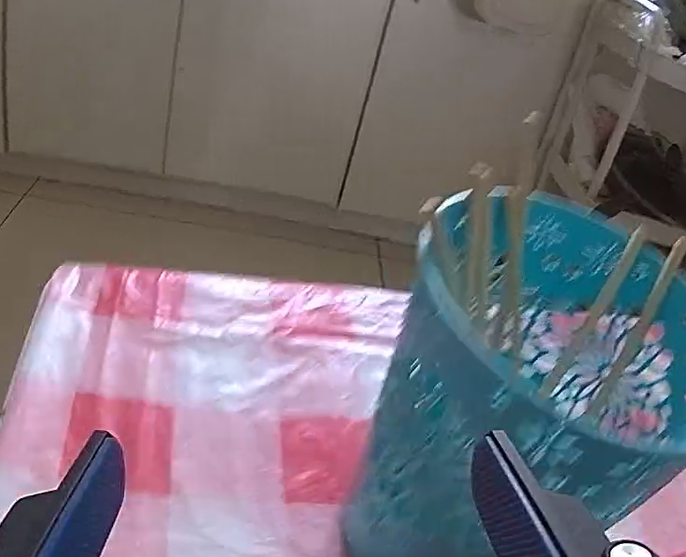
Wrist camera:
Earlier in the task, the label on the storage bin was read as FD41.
[request] I want the one farther from the camera, the white shelf rack @ column 664, row 132 or the teal cut-out basket @ column 542, row 422.
[reply] the white shelf rack
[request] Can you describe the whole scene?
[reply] A surface with a shiny red and white checked cover holds a teal patterned basket with thin wooden-looking sticks standing in it. Behind it are a tiled floor and plain pale cabinet doors, with a white rack at the upper right. Two dark gripper fingers reach in from the bottom of the view.
[request] In this picture, how far from the camera is the spot at column 235, row 376? Roughly is fine.
[reply] 13 inches
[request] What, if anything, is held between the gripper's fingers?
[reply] The gripper doesn't appear to be holding anything.
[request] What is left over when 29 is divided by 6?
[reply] The remainder is 5.
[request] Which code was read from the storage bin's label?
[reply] FD41
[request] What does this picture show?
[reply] A teal basket with cut-out patterns and several thin sticks in it stands on a red and white checked cloth, with gripper fingers at the bottom edge.
